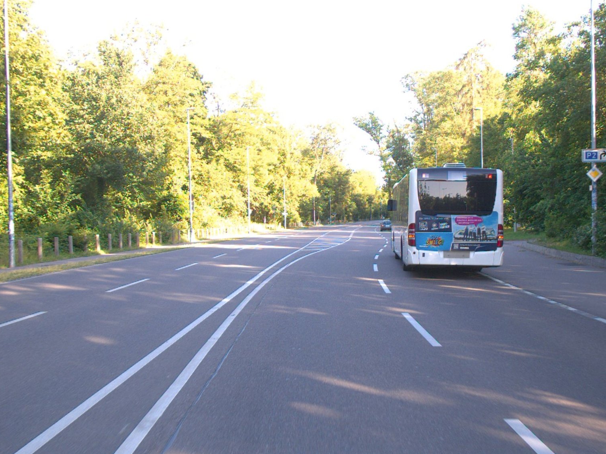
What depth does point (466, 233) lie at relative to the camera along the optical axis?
16319 mm

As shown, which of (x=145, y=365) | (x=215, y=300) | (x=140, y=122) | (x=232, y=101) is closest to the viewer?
(x=145, y=365)

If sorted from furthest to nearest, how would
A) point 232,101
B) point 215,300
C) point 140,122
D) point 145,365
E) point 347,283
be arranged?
point 232,101 > point 140,122 > point 347,283 > point 215,300 > point 145,365

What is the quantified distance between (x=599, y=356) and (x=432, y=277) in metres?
10.2

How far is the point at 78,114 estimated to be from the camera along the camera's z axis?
38.6 m

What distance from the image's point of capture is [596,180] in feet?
76.5

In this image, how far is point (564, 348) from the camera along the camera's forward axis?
26.3ft

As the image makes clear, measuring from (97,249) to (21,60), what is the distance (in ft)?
38.6

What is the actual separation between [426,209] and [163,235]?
3191 cm

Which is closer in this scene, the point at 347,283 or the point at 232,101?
the point at 347,283

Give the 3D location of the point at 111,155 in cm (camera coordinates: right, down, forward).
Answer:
(-1163, -415, 3969)

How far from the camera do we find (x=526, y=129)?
7037cm

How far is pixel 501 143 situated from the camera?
72.3m

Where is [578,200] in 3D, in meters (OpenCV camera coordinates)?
(11.64, -1.06, 27.03)

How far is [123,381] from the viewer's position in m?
6.34

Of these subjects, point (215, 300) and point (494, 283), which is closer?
point (215, 300)

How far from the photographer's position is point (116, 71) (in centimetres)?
3844

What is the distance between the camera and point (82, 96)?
38.9 m

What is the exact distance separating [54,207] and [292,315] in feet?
95.1

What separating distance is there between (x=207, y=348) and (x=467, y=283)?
10.0 metres

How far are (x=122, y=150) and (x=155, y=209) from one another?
740 inches

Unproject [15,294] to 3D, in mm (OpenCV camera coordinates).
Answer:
(-6014, 1346, 13769)
